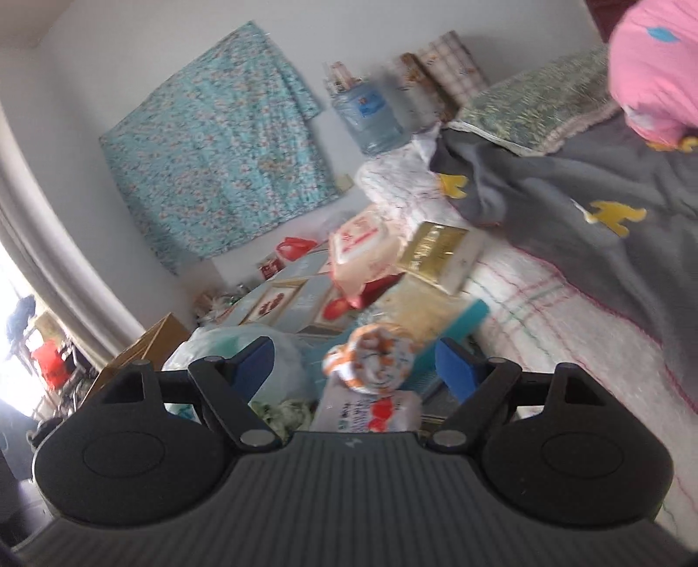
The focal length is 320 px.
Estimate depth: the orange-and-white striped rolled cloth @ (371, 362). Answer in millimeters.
218 millimeters from the camera.
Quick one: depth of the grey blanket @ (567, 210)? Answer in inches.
Depth: 10.3 inches.
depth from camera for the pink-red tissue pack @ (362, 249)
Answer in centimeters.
Approximately 43.9 centimeters.
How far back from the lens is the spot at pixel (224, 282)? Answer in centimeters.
I'd say 209.5 centimeters.
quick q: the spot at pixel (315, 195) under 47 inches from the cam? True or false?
False.
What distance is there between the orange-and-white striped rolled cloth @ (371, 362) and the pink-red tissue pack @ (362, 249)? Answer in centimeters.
Around 23.9 centimeters, point to point.
